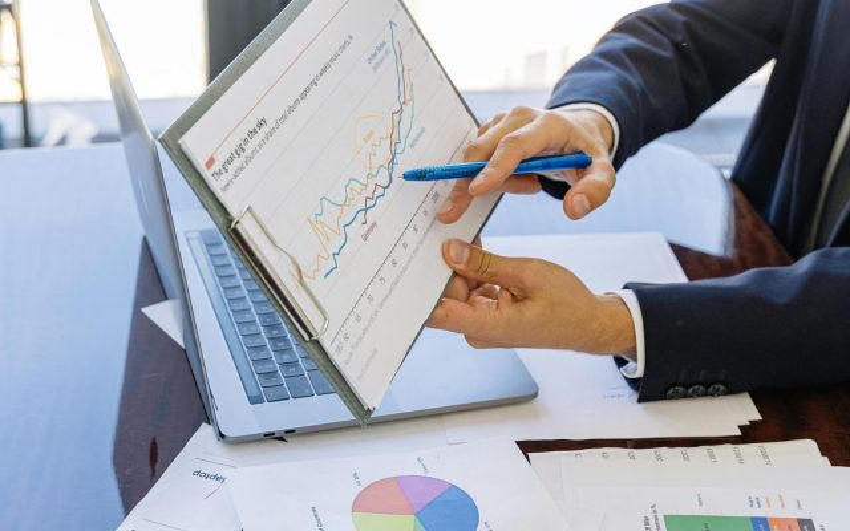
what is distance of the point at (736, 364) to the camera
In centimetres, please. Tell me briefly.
Roughly 120.0 cm.
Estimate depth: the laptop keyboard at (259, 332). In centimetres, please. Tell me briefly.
The laptop keyboard at (259, 332) sits about 118.9 cm away.
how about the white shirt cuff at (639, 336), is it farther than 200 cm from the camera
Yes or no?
No
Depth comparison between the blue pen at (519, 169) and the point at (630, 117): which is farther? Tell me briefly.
My answer is the point at (630, 117).
